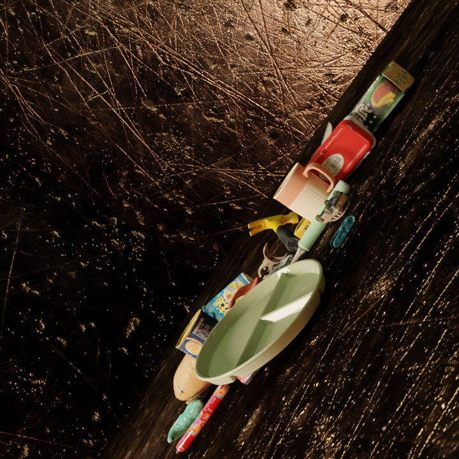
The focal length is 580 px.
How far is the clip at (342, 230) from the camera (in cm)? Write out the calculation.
Edge pixels: (352, 215), (332, 248)
Real span across the view ≈ 5.7 cm
Span in the image = √((352 - 332)² + (248 - 215)²) = 39 px
Distance from the camera = focal length · real span / span in the image = 580 · 5.7 / 39 = 84.8 cm
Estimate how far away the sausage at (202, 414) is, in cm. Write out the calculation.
Edge pixels: (226, 384), (177, 452)
Real span across the view ≈ 13.9 cm
Span in the image = √((226 - 177)² + (452 - 384)²) = 84 px
Distance from the camera = focal length · real span / span in the image = 580 · 13.9 / 84 = 96.0 cm
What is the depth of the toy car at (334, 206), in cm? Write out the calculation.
Edge pixels: (343, 192), (325, 222)
Real span across the view ≈ 6.2 cm
Span in the image = √((343 - 325)² + (222 - 192)²) = 35 px
Distance from the camera = focal length · real span / span in the image = 580 · 6.2 / 35 = 102.7 cm
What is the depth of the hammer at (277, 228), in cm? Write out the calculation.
Edge pixels: (248, 223), (297, 223)
Real span across the view ≈ 11.1 cm
Span in the image = 297 - 248 = 49 px
Distance from the camera = focal length · real span / span in the image = 580 · 11.1 / 49 = 131.4 cm
